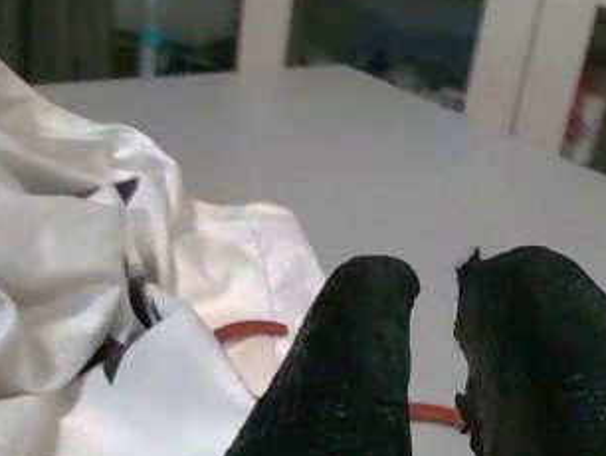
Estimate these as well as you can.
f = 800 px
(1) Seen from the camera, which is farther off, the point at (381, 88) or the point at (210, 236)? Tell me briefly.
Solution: My answer is the point at (381, 88).
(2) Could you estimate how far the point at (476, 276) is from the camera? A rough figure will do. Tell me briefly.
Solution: 10 cm, roughly.
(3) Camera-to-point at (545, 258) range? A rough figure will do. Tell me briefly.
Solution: It's 9 cm away.
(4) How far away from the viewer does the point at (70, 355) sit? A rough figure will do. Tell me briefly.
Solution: It's about 30 cm away.
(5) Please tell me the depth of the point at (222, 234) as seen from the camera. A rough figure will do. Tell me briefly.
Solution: About 45 cm.
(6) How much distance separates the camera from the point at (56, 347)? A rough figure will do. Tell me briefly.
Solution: About 31 cm from the camera.
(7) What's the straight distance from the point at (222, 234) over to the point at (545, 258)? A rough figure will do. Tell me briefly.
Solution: Around 36 cm, point to point.
